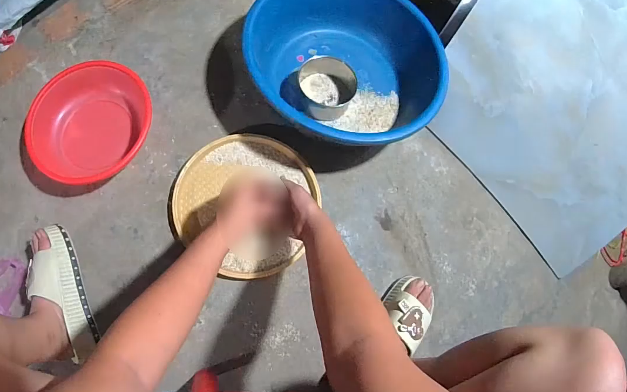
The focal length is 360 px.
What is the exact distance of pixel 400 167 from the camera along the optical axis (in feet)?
2.449

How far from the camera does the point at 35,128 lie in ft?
1.759

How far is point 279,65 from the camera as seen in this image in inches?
29.81

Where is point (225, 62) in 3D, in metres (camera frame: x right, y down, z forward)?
(-0.186, -0.295, 0.744)

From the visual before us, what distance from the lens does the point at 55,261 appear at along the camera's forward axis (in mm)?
473

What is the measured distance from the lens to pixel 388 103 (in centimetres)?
76.7

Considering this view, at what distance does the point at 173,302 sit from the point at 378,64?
26.45 inches

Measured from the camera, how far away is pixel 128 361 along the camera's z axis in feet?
0.982

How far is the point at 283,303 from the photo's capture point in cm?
62.8

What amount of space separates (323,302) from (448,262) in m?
0.400

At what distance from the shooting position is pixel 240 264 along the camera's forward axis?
24.51 inches

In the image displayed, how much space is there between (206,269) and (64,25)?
0.674m

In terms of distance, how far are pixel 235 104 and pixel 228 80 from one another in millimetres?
62

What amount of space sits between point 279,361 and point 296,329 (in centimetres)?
6.8

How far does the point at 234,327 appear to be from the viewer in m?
0.608

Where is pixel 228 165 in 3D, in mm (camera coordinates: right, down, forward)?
(-161, -57, 669)

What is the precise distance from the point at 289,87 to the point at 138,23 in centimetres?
41.3

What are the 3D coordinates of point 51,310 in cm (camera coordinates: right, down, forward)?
(-40.6, 20.0, 45.0)
